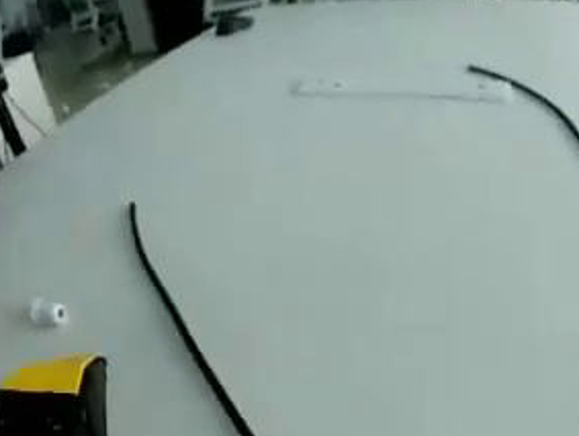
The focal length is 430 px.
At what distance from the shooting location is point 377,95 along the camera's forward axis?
0.55 meters

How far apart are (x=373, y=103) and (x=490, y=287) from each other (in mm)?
325

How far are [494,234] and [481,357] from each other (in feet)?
0.37

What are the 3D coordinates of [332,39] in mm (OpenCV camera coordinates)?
(80, -341, 783)

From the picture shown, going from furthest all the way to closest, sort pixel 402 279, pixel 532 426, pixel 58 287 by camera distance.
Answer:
pixel 58 287 > pixel 402 279 > pixel 532 426

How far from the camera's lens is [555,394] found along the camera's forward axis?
0.666 feet

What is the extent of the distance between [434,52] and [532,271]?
48.1cm

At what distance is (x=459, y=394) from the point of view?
0.22 m

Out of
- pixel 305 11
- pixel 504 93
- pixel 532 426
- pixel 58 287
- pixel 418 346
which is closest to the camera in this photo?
pixel 532 426

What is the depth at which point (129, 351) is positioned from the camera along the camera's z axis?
0.30 m

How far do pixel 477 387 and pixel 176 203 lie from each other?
33.3 centimetres

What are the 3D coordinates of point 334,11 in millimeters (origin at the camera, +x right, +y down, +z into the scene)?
(106, -508, 982)

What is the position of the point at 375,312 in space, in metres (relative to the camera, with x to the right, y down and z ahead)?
(0.057, 0.065, 0.288)

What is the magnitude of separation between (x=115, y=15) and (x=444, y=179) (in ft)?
16.09

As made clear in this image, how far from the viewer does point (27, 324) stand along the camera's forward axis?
338 millimetres

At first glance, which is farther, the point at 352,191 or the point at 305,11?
the point at 305,11

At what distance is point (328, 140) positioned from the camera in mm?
483

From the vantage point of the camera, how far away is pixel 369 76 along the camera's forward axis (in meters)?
0.60

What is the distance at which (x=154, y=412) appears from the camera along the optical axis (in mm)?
257

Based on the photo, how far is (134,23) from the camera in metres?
3.92

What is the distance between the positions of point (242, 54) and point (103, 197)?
18.62 inches

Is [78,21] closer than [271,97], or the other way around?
[271,97]

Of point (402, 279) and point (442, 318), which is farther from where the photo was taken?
point (402, 279)
